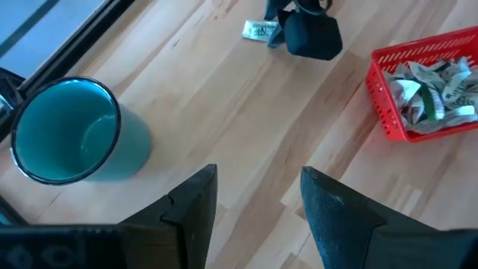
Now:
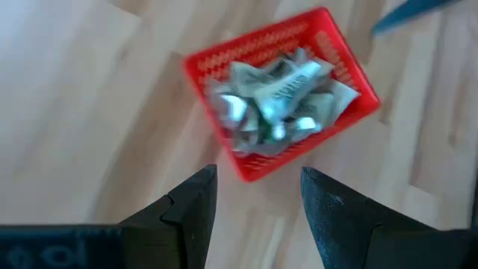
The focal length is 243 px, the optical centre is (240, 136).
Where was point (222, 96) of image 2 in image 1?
[399, 81]
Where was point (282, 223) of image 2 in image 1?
[418, 195]
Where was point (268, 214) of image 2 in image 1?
[407, 184]
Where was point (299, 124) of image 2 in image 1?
[459, 111]
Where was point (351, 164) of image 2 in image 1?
out of view
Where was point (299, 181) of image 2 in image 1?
[439, 166]
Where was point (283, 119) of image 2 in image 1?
[443, 106]
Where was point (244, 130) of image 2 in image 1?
[410, 107]
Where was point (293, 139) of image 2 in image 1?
[448, 122]
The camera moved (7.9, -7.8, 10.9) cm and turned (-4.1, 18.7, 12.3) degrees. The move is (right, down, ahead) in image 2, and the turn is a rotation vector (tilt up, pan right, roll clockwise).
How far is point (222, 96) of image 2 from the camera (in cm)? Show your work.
Match in image 1: (399, 81)
Lens distortion: small
With the camera's turn undone = (399, 81) rotated by (4.1, -18.7, -12.3) degrees = (291, 50)
Parallax in x = 291 - 222 = 69 px
Pixels from centre = 291 - 240 = 51 px
Depth = (focal length × move right - pixels from centre × move ahead) / parallax = (243 × 7.9 - 51 × 10.9) / 69 = (1919.7 - 555.9) / 69 = 1363.8 / 69 = 19.8 cm
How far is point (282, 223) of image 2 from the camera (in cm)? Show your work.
Match in image 1: (418, 195)
Lens distortion: small
With the camera's turn undone = (418, 195) rotated by (4.1, -18.7, -12.3) degrees = (321, 144)
Parallax in y = 144 - 223 = -79 px
Pixels from centre = 144 - 136 = 8 px
Depth = (focal length × move down - pixels from centre × move ahead) / parallax = (243 × (-7.8) - 8 × 10.9) / (-79) = (-1895.4 - 87.2) / (-79) = -1982.6 / (-79) = 25.1 cm
